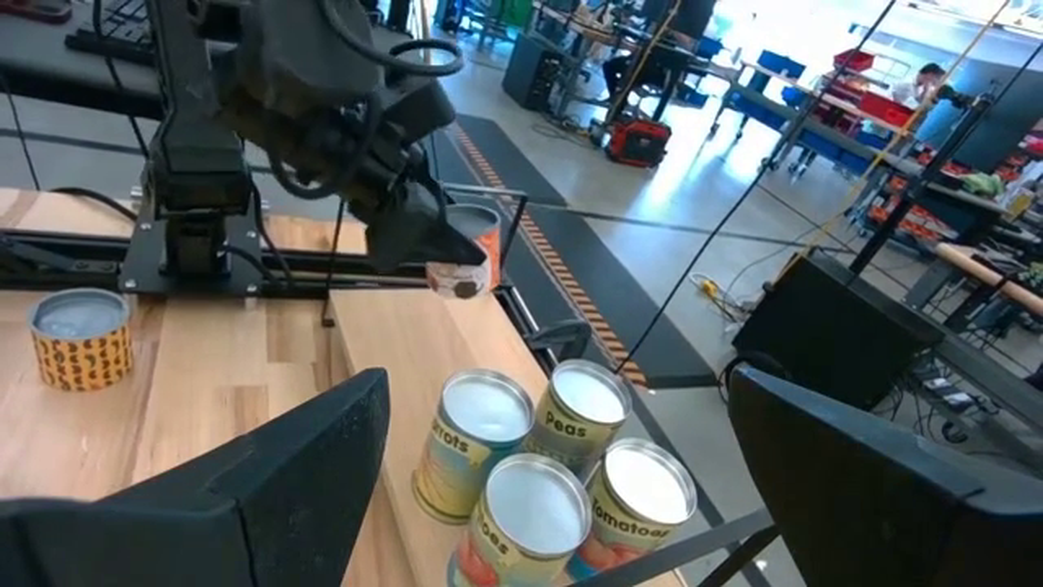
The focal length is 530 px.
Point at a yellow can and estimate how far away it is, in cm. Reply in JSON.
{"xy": [584, 401], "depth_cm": 41.1}
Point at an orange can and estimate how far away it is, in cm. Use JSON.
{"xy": [458, 282], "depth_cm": 43.0}
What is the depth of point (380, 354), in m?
0.518
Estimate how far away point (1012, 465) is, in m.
2.423
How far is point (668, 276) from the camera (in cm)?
296.8
